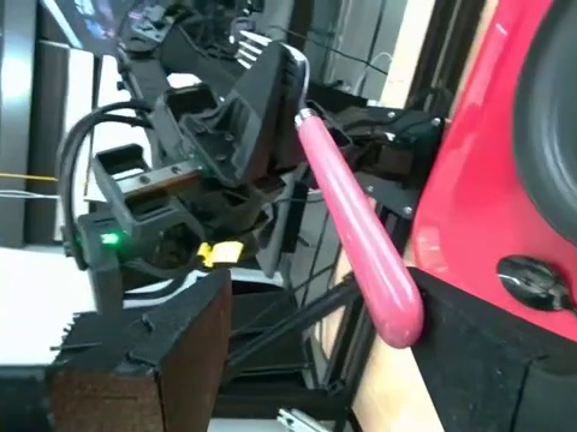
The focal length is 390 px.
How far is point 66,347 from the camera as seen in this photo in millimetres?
2657

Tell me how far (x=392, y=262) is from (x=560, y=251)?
27.2 centimetres

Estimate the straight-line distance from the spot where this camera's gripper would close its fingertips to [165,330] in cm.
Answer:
5.1

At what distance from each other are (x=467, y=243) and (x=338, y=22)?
3273 mm

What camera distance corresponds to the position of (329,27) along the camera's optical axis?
128.14 inches

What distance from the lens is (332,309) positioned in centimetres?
50.2

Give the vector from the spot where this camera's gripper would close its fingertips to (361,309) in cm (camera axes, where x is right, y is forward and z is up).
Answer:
(9.5, 45.2, -11.5)

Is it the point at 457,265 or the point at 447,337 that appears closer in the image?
the point at 447,337

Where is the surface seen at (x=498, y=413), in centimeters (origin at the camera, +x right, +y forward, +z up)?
(3.5, 6.6, -3.3)

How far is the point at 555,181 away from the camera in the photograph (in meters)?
0.285

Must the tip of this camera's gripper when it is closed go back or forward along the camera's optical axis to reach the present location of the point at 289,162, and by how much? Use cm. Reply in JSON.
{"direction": "forward", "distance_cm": 14.3}

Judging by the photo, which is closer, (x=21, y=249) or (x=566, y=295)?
(x=566, y=295)

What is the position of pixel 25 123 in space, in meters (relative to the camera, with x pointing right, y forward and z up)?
(-2.142, 3.108, 0.758)

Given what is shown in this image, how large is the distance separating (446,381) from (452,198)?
1.225ft

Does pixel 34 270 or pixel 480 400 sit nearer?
pixel 480 400

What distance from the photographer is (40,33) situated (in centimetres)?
301.4

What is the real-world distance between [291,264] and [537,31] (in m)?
0.691

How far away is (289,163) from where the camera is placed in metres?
0.253

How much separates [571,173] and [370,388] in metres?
0.371

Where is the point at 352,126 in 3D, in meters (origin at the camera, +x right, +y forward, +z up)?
(0.074, 0.456, 0.104)

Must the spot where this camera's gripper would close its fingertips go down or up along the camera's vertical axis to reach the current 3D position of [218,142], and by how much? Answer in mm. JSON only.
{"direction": "up", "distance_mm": 65}

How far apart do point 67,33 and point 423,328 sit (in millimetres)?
1253

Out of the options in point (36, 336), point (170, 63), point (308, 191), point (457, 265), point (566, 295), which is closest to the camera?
point (566, 295)

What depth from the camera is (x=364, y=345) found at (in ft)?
1.770

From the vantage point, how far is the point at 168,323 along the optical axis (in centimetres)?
7.1

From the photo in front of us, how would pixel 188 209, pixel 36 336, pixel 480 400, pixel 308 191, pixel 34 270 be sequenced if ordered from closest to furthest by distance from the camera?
pixel 480 400 < pixel 188 209 < pixel 308 191 < pixel 36 336 < pixel 34 270

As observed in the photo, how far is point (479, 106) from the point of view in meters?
0.395
